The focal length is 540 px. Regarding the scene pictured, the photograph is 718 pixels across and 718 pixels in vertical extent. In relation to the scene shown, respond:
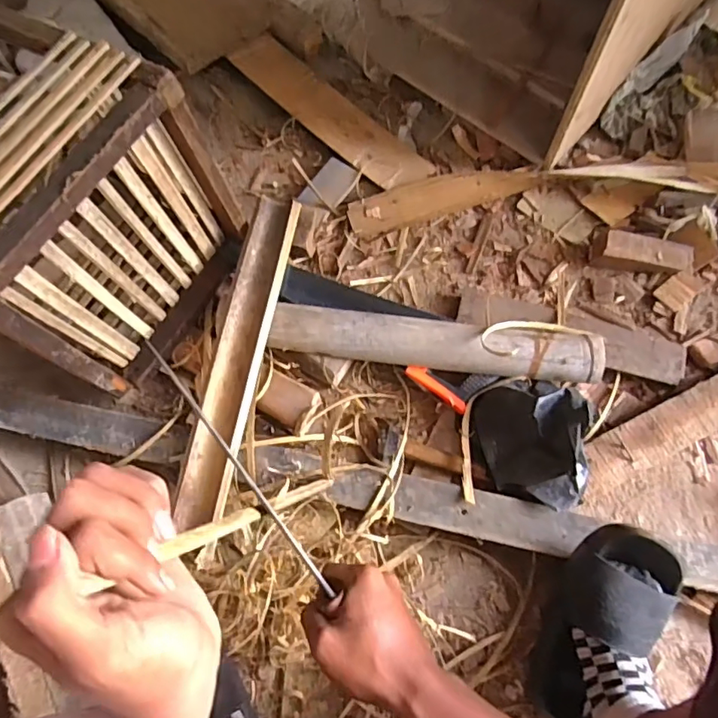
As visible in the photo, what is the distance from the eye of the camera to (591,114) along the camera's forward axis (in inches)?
33.36

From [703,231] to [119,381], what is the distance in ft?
2.792

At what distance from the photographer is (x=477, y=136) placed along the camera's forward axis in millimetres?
902

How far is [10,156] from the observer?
1.709ft

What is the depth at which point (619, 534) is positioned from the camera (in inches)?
23.95

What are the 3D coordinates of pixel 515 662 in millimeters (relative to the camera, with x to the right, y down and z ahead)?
(191, 371, 664)

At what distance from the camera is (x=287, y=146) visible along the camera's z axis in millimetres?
919

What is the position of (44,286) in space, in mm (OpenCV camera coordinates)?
(-325, -75, 563)

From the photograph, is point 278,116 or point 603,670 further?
point 278,116

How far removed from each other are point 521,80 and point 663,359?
510 millimetres

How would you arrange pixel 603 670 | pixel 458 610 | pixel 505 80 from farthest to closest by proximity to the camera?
pixel 505 80, pixel 458 610, pixel 603 670

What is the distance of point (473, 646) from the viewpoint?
67.1 cm

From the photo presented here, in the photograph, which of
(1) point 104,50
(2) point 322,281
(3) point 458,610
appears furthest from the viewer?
(2) point 322,281

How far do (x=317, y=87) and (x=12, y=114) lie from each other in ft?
1.779

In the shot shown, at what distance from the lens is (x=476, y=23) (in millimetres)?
943

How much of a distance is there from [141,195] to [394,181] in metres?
0.405

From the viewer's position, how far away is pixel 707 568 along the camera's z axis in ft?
2.158

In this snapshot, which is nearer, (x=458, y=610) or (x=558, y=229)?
(x=458, y=610)

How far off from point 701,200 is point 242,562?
81.5cm

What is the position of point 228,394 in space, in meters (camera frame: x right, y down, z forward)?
(-0.169, 0.046, 0.705)

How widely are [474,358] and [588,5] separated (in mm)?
651

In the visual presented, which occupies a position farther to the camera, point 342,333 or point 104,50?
point 342,333

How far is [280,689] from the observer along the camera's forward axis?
0.657 m
